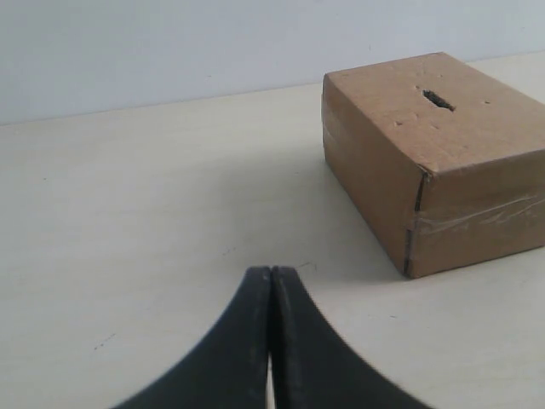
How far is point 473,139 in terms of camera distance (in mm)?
297

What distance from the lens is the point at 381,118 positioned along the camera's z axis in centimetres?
33.5

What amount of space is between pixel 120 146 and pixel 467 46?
56.0cm

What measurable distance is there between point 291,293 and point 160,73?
1.957 feet

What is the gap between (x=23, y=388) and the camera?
0.288 meters

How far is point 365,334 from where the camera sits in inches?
11.67

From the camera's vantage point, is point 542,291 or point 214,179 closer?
point 542,291

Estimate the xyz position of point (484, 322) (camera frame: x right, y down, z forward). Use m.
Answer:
(0.149, 0.096, 0.296)

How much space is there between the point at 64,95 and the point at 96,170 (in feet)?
0.635

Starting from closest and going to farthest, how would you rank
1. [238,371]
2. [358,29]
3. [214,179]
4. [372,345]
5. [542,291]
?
[238,371] → [372,345] → [542,291] → [214,179] → [358,29]

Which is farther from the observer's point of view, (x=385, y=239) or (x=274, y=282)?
(x=385, y=239)

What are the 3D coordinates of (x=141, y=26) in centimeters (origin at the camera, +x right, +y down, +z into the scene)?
(-18.1, -22.2, 59.2)

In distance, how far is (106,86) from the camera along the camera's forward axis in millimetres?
636

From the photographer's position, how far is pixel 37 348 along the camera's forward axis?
0.313 meters

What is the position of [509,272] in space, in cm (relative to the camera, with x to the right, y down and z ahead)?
(18.6, 6.8, 33.1)

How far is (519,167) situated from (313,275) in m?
0.168

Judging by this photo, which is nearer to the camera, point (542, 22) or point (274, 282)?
point (274, 282)

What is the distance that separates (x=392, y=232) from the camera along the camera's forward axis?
32.9cm

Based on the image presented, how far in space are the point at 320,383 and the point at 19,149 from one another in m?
0.626

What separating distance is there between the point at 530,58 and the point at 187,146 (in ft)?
1.856

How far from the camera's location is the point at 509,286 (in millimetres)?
319

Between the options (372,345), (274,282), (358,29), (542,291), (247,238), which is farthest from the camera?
(358,29)

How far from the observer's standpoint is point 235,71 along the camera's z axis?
25.60 inches
